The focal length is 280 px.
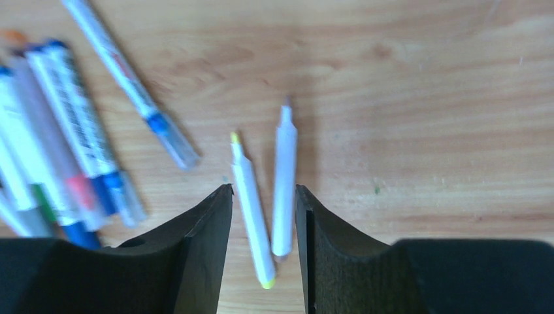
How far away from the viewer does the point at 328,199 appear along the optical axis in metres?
0.192

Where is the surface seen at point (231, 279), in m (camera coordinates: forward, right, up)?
(0.211, -0.032, -0.094)

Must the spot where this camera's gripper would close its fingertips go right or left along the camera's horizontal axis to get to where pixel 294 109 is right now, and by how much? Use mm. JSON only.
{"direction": "right", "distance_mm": 19}

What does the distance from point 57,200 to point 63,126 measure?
5.3cm

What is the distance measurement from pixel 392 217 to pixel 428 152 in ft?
0.160

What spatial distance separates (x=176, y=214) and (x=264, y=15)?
14.9cm

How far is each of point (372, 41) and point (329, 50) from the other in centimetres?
2.6

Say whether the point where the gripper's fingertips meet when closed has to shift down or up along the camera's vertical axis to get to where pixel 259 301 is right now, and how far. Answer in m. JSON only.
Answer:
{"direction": "down", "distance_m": 0.091}

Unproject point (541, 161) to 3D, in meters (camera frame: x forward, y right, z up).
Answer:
(0.175, 0.169, -0.004)

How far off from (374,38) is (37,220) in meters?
0.257

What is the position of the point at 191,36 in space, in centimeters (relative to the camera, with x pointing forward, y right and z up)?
(17.9, -5.3, 7.6)

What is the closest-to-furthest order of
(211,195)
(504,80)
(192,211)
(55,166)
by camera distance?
(192,211) < (211,195) < (504,80) < (55,166)

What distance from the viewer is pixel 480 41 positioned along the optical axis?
0.165 m

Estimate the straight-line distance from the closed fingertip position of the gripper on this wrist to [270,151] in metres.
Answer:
0.046

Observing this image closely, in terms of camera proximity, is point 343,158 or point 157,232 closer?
point 157,232

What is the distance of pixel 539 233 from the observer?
0.605 ft

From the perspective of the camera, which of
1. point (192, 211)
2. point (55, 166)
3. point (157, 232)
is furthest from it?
point (55, 166)

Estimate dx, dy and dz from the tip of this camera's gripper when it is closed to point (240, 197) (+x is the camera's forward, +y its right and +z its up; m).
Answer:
(0.048, -0.018, -0.010)

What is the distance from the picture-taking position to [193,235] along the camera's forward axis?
3.16 inches

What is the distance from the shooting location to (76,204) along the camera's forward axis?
197mm

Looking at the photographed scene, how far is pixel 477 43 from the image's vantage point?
0.166 m

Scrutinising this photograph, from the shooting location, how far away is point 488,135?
175 mm

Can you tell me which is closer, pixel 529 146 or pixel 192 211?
pixel 192 211

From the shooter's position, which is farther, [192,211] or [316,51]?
[316,51]

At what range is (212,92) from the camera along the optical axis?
185mm

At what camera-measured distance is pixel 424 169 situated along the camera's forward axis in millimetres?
183

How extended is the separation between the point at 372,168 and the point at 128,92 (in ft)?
0.544
